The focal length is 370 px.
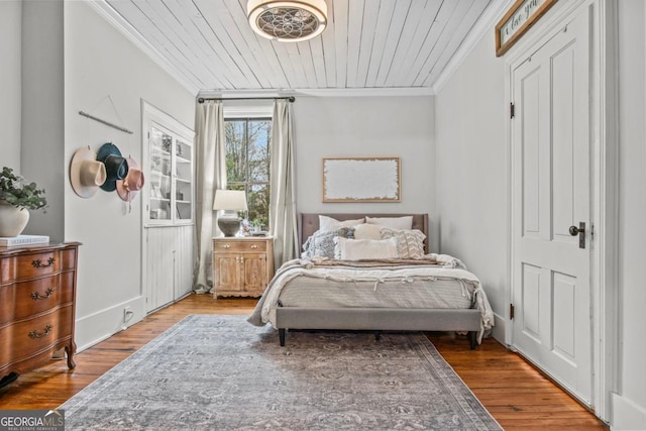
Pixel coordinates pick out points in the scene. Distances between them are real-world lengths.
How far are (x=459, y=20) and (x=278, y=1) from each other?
65.5 inches

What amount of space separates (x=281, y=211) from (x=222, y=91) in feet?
6.12

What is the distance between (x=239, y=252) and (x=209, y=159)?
1417mm

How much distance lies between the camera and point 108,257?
3.24 m

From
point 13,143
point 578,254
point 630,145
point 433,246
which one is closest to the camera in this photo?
point 630,145

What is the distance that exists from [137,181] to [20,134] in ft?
3.16

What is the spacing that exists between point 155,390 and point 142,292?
5.91ft

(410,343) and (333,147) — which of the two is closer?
(410,343)

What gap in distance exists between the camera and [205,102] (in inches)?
205

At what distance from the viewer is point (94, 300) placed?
305cm

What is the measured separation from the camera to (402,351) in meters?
2.87

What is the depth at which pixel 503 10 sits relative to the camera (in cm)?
302

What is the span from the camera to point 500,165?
3.10 m

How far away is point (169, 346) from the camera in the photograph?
9.75ft

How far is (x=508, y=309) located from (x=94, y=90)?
3814 mm

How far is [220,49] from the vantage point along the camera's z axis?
388 cm

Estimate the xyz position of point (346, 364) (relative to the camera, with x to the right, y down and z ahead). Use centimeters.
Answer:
(17, 104, 260)

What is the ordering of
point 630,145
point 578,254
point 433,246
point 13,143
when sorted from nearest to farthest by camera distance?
point 630,145 → point 578,254 → point 13,143 → point 433,246

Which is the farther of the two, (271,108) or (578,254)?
(271,108)

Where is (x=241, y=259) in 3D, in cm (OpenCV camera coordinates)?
(-103, 56, 470)

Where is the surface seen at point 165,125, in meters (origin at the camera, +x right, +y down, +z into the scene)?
(-1.82, -1.04, 4.28)

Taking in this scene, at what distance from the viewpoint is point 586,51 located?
79.1 inches

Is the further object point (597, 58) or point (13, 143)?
point (13, 143)
